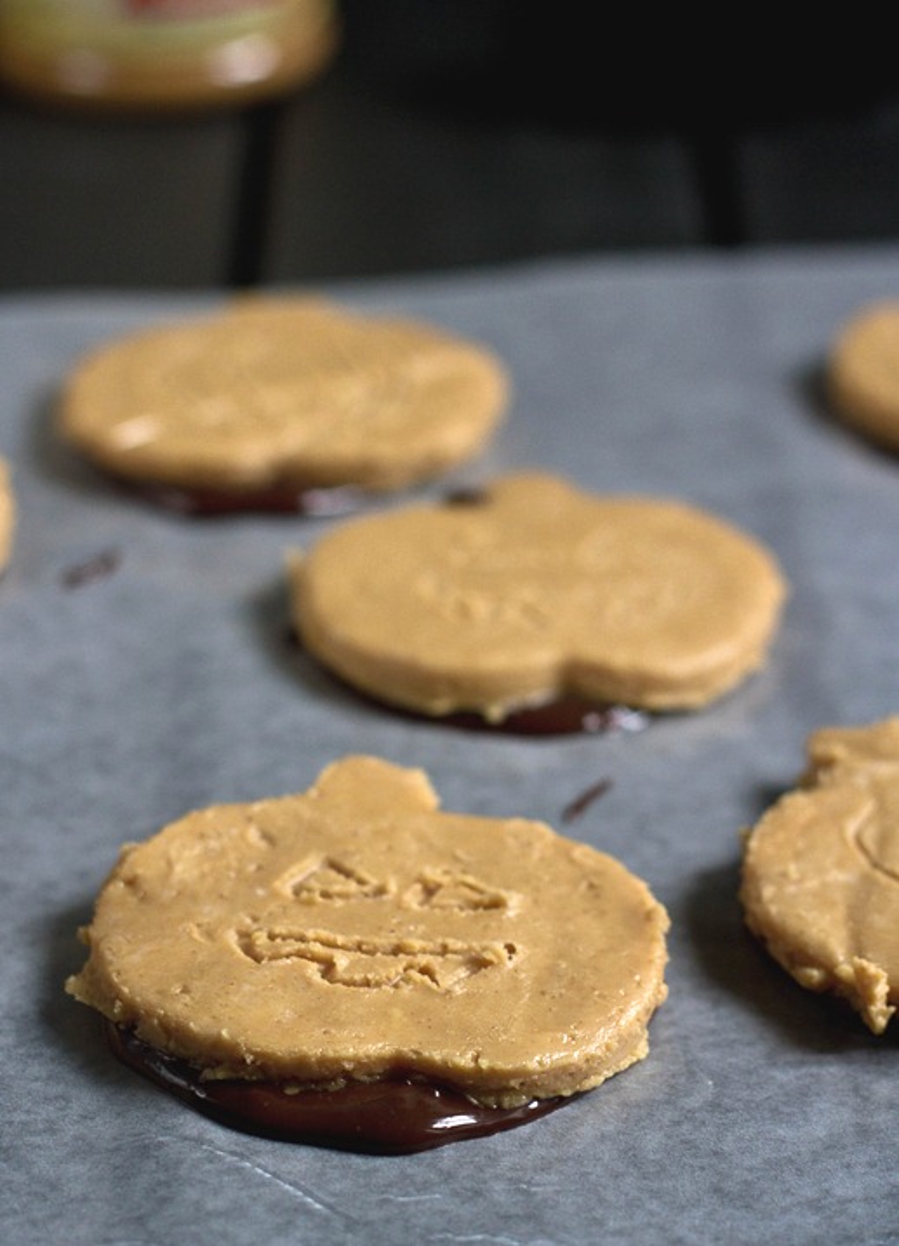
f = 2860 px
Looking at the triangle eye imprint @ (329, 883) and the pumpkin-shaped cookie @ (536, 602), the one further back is the pumpkin-shaped cookie.
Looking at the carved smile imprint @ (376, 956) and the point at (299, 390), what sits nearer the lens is the carved smile imprint @ (376, 956).
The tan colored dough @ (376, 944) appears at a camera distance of 34.4 cm.
